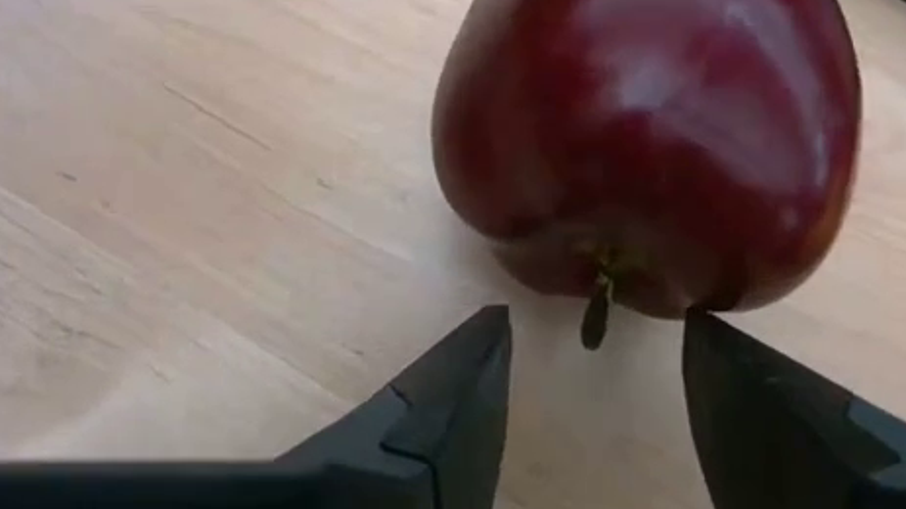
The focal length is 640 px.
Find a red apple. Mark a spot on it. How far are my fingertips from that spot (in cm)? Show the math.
Where the fingertips would meet: pixel (608, 331), depth ~ 10.9 cm
Red apple: pixel (648, 94), depth ~ 8.3 cm
Ahead = object depth - fingertip depth = 8.3 - 10.9 = -2.6 cm
Right of the fingertips ~ 0.3 cm
Down from the fingertips ~ -3.5 cm
Total distance = sqrt(ahead**2 + right**2 + down**2) = sqrt((-2.6)**2 + 0.3**2 + (-3.5)**2) = 4.4 cm
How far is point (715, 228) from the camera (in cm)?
8.8
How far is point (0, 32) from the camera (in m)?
0.144
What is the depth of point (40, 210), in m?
0.136
